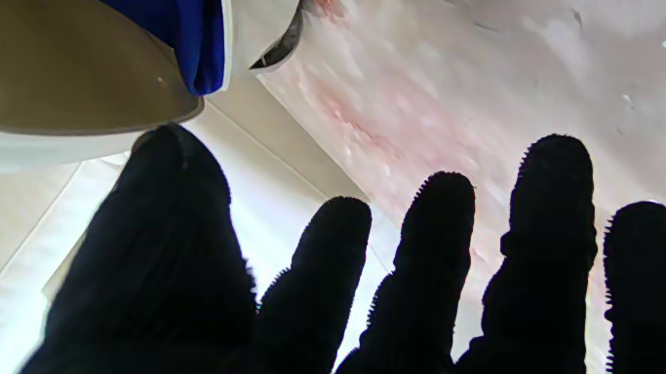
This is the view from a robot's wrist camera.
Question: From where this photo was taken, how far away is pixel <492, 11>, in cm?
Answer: about 18.1 cm

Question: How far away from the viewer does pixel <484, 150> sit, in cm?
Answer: about 25.5 cm

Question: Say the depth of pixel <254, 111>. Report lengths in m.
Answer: about 0.516 m

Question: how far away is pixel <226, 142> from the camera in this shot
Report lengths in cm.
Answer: about 51.4 cm

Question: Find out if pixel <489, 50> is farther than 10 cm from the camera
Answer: yes

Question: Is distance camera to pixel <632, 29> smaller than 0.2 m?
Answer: yes

